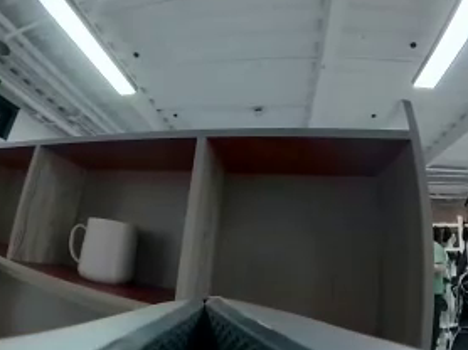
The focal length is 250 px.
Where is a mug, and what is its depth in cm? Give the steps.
Location: (106, 251)
Opposite edges: (82, 247), (134, 256)
Size in the image = √((134 − 82)² + (256 − 247)²) = 53 px
Actual size ≈ 7.9 cm
Depth = focal length × actual size ÷ size in the image = 250 × 7.9 ÷ 53 = 37.3 cm
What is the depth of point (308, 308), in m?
0.330
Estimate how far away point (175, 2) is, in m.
1.799
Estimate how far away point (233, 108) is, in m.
3.176
